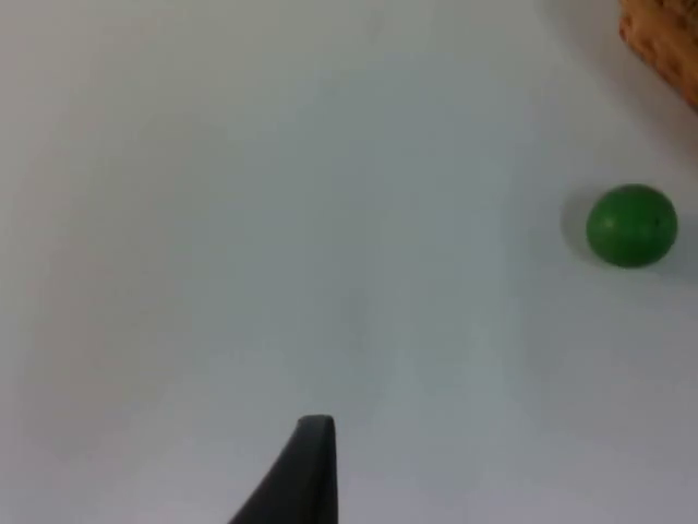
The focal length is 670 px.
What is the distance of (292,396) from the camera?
34.0 centimetres

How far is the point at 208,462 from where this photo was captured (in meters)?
0.333

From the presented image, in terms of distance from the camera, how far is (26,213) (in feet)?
1.171

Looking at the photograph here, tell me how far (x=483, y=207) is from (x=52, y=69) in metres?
0.251

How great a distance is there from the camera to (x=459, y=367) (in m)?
0.346

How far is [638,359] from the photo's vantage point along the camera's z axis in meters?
0.349

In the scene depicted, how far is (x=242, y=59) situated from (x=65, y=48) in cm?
9.9

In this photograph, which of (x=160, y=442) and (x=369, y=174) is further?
(x=369, y=174)

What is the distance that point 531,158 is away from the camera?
37.2cm

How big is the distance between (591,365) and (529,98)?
0.151 meters

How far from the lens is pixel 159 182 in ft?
1.190

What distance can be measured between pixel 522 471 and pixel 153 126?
267 mm

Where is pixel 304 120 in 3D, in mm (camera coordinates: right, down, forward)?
(-27, -86, 373)

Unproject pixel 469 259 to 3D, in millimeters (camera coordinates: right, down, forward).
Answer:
(62, -8, 358)

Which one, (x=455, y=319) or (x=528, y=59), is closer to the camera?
(x=455, y=319)

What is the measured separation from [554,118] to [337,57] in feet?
0.417

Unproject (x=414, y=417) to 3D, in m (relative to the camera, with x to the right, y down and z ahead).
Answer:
(0.031, 0.073, 0.340)

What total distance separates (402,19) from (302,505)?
345mm

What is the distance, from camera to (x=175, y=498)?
1.078 feet

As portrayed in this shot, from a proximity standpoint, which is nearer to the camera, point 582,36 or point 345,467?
point 345,467

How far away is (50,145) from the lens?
366mm
